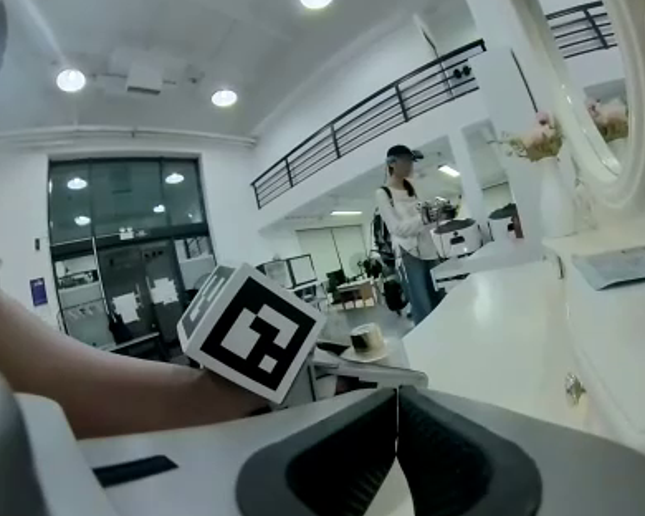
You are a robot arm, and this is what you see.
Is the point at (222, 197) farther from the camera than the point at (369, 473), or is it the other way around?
point at (222, 197)

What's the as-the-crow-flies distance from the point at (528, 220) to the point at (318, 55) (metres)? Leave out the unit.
4.99

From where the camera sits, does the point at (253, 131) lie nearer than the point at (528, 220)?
no

